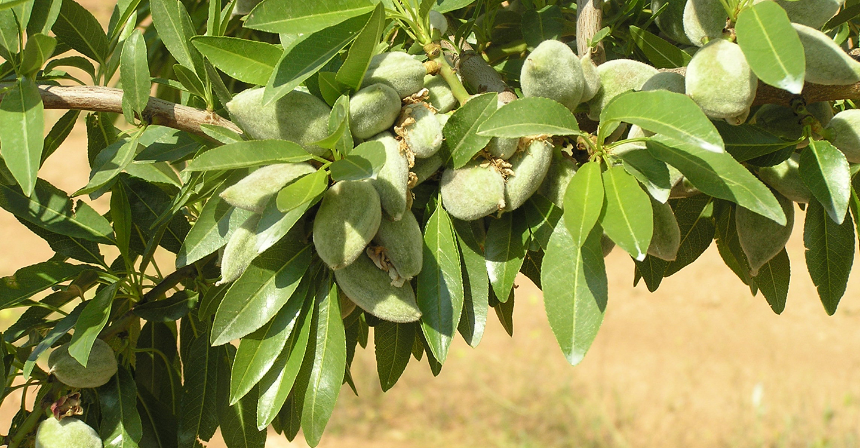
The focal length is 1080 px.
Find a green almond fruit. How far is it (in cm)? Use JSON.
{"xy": [282, 117], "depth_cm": 38.6}
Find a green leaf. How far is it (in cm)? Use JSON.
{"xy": [325, 364], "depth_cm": 41.1}
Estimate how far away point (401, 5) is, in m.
0.427
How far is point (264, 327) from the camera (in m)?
0.415
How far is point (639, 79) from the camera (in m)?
0.418
